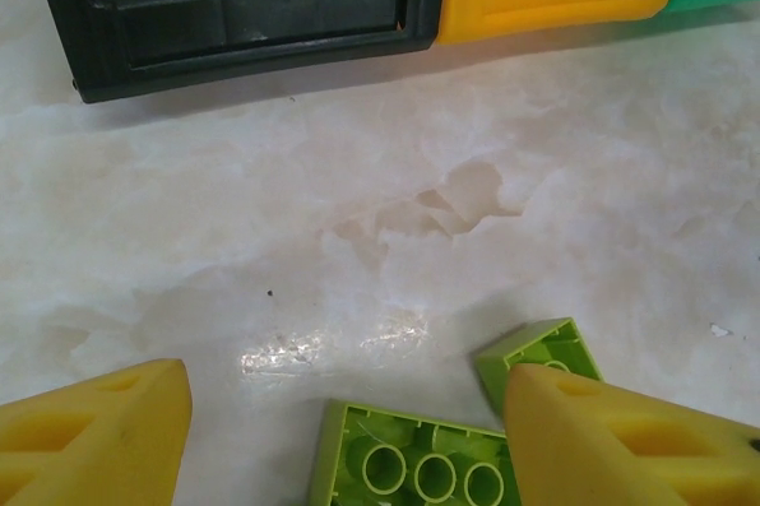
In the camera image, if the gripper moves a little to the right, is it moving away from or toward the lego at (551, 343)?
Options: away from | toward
toward
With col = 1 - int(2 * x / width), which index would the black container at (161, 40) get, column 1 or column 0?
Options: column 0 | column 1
column 1
